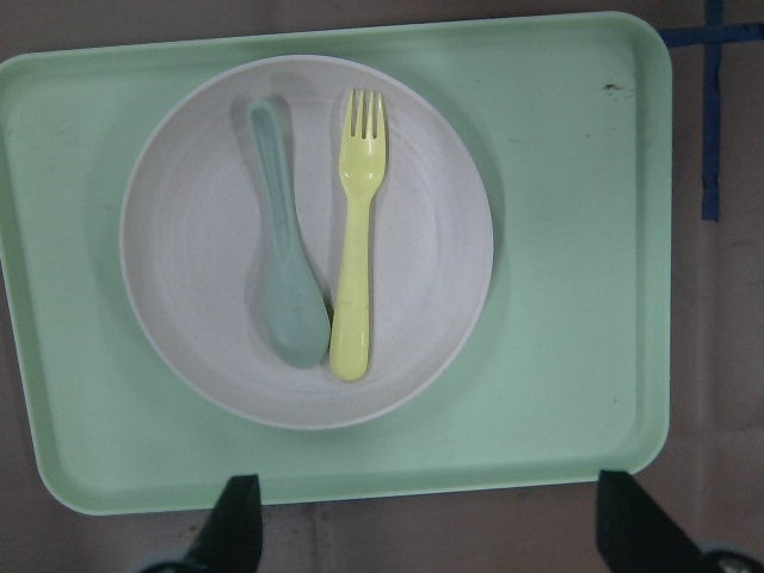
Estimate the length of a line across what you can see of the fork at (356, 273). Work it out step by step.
Actual size ~ 16.0 cm
Opposite edges: (351, 380), (366, 90)
Apparent size = sqrt((366 - 351)**2 + (380 - 90)**2) = 290 px
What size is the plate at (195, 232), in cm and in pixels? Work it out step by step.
Actual size ~ 20.1 cm
Opposite edges: (306, 56), (306, 429)
Apparent size = 429 - 56 = 373 px
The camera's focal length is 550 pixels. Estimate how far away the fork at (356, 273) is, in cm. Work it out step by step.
Depth = focal length * actual size / apparent size = 550 * 16.0 / 290 = 30.3 cm
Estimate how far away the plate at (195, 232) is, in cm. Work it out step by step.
Depth = focal length * actual size / apparent size = 550 * 20.1 / 373 = 29.6 cm
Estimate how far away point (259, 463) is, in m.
0.333
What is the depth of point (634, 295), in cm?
32.3
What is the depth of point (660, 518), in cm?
11.8
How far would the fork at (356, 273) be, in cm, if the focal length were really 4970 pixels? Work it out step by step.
Depth = focal length * actual size / apparent size = 4970 * 16.0 / 290 = 274.2 cm
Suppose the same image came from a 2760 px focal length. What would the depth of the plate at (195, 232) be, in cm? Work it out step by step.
Depth = focal length * actual size / apparent size = 2760 * 20.1 / 373 = 148.7 cm
